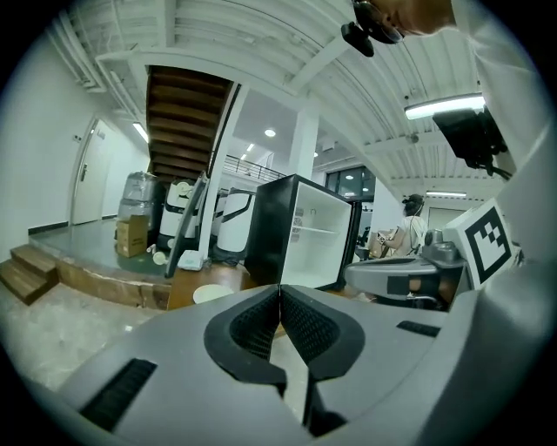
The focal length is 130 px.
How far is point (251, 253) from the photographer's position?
0.76 m

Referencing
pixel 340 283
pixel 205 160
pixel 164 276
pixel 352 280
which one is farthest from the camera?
pixel 205 160

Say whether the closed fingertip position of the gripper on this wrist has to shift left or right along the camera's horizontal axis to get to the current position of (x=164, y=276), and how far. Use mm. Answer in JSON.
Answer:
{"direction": "left", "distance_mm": 1404}

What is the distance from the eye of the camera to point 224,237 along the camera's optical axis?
193.2cm

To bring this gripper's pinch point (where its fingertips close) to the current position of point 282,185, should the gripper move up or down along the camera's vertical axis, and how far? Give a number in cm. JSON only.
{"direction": "up", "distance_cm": 23.2}

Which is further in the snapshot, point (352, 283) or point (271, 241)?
point (271, 241)

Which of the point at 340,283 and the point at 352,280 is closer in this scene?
the point at 352,280

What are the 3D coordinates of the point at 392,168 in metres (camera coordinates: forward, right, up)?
(3.570, 3.920, 1.939)

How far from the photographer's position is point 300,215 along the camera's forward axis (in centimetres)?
86.7

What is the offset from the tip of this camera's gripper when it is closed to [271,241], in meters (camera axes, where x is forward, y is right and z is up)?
(0.500, -0.050, -0.031)

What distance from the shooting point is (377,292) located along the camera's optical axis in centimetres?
11.7

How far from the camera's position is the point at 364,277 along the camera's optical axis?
0.13 m

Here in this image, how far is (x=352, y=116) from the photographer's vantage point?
7.044ft

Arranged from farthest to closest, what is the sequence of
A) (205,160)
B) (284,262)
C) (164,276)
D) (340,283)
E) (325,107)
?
(205,160), (325,107), (164,276), (340,283), (284,262)

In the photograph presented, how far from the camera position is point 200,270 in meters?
0.67

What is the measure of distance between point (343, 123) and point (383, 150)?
51.62 inches

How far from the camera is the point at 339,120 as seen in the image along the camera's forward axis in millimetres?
2262

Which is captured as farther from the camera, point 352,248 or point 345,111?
point 345,111

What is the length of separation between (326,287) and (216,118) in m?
3.27

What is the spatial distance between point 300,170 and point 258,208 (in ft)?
4.58

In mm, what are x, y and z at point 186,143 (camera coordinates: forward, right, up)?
(2296, -2112, 1808)

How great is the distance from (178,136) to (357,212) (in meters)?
3.63

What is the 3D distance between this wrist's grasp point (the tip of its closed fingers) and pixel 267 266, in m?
0.53

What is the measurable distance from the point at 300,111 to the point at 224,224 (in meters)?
2.41

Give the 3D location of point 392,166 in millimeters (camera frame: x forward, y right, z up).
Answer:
(3468, 3823, 1950)

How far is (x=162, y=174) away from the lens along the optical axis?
107.34 inches

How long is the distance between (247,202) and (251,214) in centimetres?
19.5
